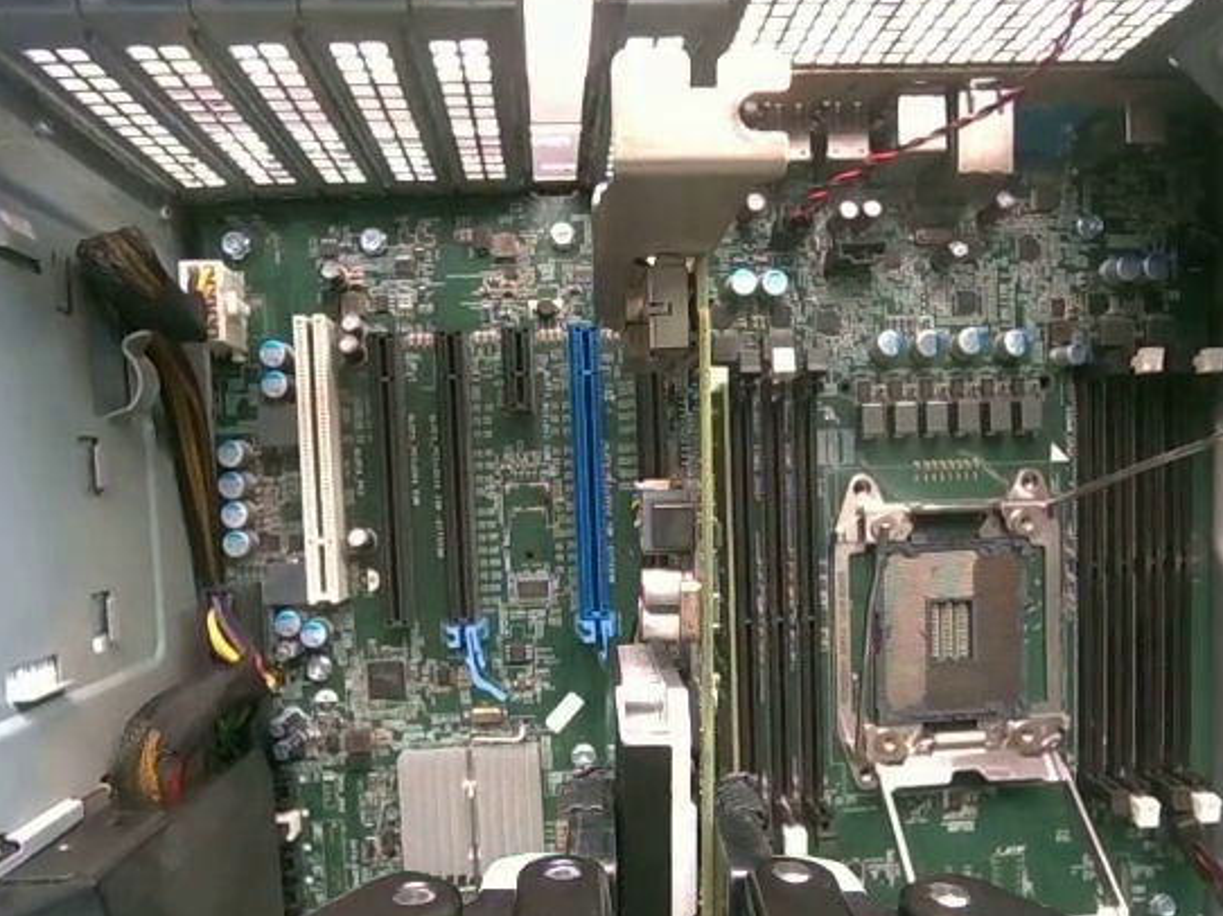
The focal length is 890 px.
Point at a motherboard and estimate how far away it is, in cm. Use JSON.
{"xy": [942, 346], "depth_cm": 28.4}
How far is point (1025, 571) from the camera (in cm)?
28.9
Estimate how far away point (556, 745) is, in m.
0.285
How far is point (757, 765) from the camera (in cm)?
28.5
